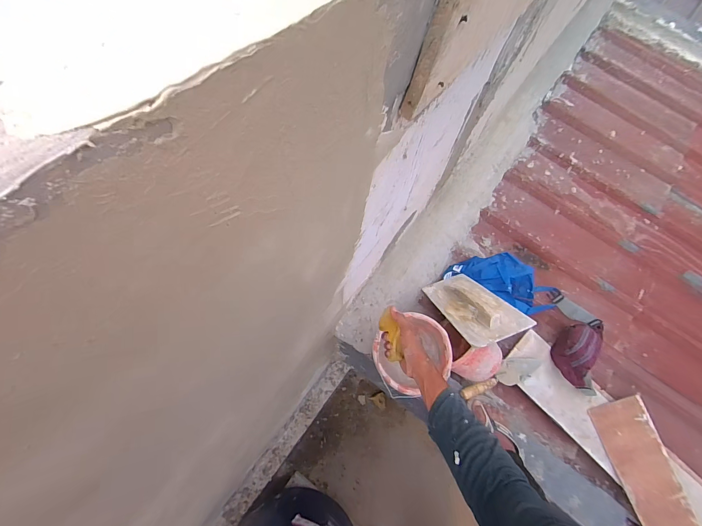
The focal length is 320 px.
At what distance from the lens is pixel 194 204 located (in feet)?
0.673

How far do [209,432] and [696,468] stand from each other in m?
1.671

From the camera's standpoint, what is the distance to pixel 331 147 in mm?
312

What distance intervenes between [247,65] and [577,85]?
2134 mm

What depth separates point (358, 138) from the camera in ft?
1.148

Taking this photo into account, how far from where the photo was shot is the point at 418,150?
0.622 m

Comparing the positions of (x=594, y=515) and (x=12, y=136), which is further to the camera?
(x=594, y=515)

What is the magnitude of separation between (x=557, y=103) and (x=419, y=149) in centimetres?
147.7

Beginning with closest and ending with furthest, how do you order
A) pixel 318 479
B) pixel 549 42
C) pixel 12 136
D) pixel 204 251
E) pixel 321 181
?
1. pixel 12 136
2. pixel 204 251
3. pixel 321 181
4. pixel 549 42
5. pixel 318 479

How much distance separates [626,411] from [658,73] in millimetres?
2013

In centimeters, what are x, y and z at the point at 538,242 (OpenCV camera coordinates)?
(77.3, -8.6, 134.2)

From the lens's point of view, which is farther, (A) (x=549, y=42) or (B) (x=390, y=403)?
(B) (x=390, y=403)

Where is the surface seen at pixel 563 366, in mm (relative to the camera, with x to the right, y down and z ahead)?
(711, 346, 1086)

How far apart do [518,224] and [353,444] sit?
4.895 feet

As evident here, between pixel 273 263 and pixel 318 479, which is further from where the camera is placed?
pixel 318 479

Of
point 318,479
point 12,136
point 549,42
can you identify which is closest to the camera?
point 12,136

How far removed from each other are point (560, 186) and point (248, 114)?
1658 millimetres

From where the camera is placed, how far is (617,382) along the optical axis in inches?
45.45

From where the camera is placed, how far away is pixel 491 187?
4.612 feet

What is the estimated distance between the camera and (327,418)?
192.0 cm

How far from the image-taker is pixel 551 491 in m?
0.998

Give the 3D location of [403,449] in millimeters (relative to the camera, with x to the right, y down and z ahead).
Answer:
(295, 1051, 1830)

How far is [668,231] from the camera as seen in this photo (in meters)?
1.460
